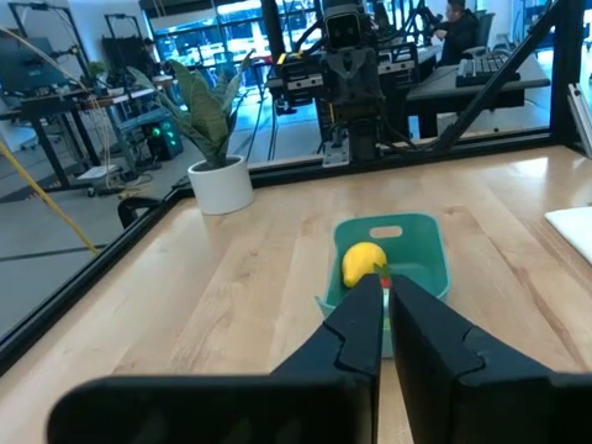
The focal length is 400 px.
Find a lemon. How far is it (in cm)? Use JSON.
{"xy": [365, 254], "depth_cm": 39.2}
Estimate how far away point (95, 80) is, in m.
3.94
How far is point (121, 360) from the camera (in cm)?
35.4
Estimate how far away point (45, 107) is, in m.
3.56
